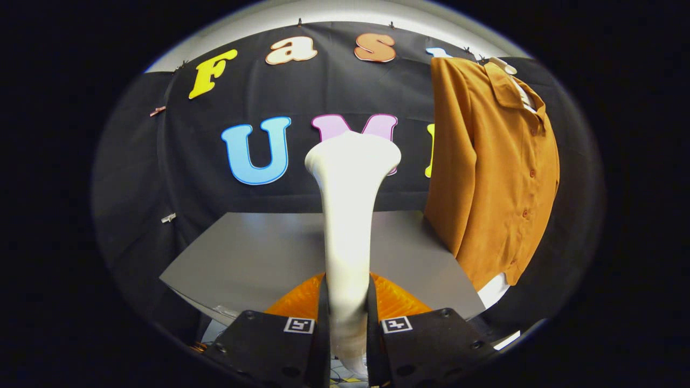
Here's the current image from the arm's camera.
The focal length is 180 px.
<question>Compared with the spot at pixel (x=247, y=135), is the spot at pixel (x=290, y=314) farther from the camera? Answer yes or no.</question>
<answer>No</answer>
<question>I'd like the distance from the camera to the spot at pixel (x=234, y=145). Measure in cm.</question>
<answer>About 59.9cm</answer>
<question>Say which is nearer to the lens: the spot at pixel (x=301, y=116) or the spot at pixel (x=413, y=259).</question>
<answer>The spot at pixel (x=413, y=259)</answer>
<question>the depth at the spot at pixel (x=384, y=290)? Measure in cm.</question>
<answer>About 10.8cm</answer>
